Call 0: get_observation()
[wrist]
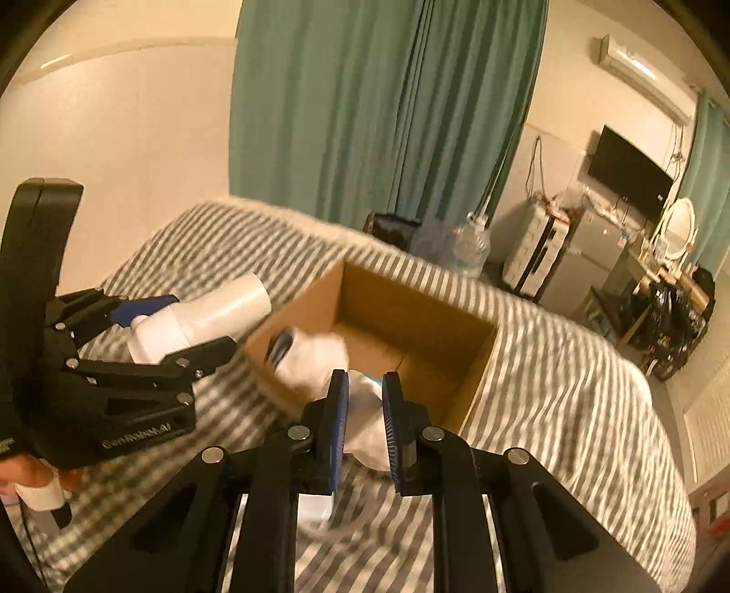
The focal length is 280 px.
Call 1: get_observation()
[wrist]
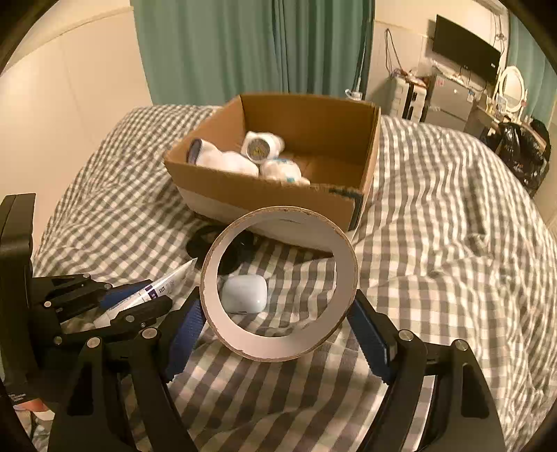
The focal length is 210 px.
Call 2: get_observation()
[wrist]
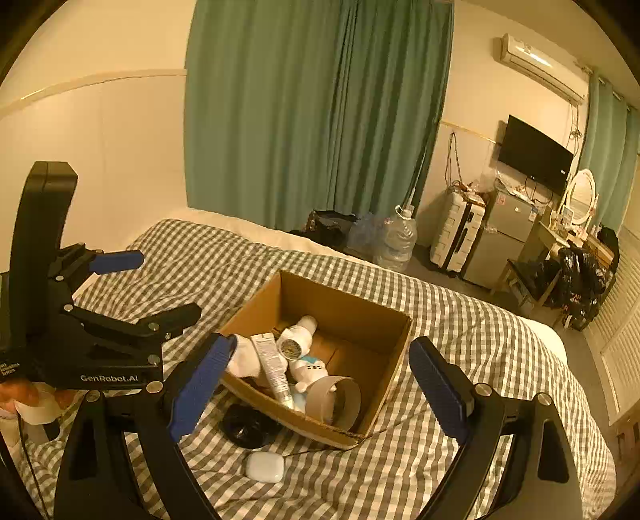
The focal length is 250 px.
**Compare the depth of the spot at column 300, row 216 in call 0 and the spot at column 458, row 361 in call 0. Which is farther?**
the spot at column 300, row 216 in call 0

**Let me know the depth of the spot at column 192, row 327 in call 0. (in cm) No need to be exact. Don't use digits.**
fourteen centimetres

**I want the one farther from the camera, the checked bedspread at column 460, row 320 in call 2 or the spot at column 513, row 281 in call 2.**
the spot at column 513, row 281 in call 2

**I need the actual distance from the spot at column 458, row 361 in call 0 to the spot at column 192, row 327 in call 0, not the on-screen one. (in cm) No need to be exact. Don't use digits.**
thirty-three centimetres

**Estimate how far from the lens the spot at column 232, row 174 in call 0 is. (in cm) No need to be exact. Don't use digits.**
eighty-three centimetres

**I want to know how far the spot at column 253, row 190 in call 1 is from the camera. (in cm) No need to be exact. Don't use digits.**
eighteen centimetres

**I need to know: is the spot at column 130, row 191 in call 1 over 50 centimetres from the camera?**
no

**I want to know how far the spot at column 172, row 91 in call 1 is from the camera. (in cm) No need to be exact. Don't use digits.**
eighty-two centimetres

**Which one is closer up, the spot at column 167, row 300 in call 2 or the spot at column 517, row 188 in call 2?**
the spot at column 167, row 300 in call 2

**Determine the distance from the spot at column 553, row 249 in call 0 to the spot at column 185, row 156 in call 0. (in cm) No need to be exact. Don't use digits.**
one hundred ninety-two centimetres

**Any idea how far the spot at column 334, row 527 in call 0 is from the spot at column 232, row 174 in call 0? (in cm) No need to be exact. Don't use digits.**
one hundred one centimetres

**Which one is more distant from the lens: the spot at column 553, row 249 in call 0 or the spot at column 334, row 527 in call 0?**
the spot at column 553, row 249 in call 0

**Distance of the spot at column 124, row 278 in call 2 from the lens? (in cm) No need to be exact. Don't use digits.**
forty-two centimetres

